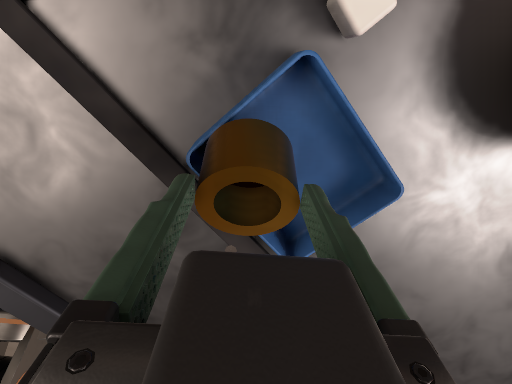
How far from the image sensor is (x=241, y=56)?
205 millimetres

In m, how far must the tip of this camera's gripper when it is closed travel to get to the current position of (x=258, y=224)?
0.045

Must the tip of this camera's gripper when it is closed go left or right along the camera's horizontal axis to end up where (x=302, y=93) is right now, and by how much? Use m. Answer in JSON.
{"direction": "right", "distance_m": 0.041}

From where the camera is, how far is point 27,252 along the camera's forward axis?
0.922ft

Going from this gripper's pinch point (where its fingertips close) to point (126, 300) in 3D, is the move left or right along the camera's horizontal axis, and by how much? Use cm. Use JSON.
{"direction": "left", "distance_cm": 3.2}

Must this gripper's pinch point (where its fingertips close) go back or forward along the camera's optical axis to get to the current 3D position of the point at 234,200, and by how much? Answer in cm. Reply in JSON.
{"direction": "forward", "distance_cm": 5.2}

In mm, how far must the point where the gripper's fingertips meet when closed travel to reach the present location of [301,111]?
93

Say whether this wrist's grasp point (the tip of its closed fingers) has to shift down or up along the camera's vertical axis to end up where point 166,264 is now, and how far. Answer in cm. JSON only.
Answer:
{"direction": "down", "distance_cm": 3.0}

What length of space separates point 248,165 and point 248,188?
8.3cm

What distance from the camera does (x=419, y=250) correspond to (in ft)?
0.947

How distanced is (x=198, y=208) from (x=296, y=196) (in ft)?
0.211

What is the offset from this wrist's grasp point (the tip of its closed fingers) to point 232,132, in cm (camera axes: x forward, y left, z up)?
(0.7, 1.1, 3.8)

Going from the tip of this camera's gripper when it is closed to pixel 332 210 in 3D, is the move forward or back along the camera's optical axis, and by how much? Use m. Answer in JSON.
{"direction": "back", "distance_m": 0.031}

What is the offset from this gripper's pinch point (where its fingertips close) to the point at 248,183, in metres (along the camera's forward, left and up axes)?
(0.062, 0.002, 0.007)

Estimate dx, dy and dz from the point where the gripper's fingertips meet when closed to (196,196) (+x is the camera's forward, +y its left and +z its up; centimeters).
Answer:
(0.0, 3.3, -0.3)

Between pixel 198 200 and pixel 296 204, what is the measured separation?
0.206 ft

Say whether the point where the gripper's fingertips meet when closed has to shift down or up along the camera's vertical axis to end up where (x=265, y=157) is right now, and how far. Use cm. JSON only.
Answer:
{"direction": "up", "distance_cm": 2.0}

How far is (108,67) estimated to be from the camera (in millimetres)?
207

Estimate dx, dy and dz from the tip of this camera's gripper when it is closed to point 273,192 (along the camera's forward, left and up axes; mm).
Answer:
(53, -19, -1)

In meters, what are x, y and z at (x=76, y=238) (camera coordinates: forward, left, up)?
(0.275, 0.183, -0.047)
